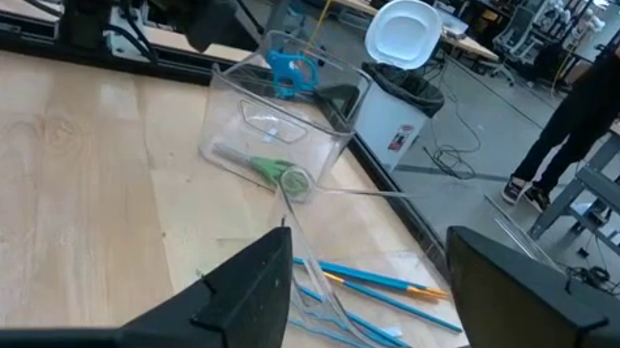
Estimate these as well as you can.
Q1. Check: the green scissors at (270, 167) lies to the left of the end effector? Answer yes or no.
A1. yes

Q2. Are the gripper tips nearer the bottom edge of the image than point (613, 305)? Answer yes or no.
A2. no

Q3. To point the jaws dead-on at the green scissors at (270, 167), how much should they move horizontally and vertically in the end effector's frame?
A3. left 7.8 centimetres and down 11.6 centimetres

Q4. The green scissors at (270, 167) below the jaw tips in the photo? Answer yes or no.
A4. no

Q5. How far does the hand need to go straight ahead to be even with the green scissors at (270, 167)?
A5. around 36.9 centimetres

